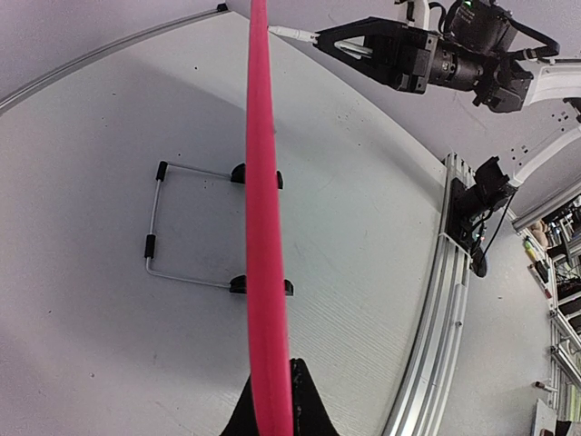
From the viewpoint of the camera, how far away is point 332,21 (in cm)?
66.2

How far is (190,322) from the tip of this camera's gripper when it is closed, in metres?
0.248

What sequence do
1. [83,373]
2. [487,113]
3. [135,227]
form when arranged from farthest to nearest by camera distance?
1. [487,113]
2. [135,227]
3. [83,373]

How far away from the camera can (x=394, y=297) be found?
1.438 ft

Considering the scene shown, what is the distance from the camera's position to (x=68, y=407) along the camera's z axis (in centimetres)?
21.0

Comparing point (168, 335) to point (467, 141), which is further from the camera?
point (467, 141)

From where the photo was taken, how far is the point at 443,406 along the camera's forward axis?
35.9 cm

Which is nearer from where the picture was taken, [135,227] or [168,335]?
[168,335]

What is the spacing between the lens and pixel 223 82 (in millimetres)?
531

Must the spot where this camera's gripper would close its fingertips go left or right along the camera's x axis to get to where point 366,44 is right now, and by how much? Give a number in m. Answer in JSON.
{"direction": "right", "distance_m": 0.085}

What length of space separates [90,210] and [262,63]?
0.334m

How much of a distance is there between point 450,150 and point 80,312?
835 millimetres

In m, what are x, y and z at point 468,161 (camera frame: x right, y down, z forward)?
(0.493, -0.136, 0.711)

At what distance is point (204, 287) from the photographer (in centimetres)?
33.7

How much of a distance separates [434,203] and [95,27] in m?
0.769

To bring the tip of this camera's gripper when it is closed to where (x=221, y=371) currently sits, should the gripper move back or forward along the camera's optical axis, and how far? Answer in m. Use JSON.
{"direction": "forward", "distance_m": 0.202}

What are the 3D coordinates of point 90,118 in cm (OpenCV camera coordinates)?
(-28.4, -13.8, 38.1)

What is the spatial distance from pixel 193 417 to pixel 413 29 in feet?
1.452

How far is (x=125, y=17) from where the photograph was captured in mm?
479

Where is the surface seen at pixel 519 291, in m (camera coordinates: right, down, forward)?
(0.592, 0.196, 0.599)

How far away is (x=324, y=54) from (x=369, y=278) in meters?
0.563

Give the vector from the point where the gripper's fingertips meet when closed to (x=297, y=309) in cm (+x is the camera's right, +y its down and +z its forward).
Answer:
(1.7, 6.7, 27.5)

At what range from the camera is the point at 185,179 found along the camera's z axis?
0.398 meters

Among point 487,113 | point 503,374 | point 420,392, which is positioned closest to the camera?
point 420,392

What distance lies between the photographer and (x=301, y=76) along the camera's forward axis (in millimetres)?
646

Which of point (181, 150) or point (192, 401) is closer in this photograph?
point (192, 401)

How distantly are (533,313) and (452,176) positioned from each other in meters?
0.429
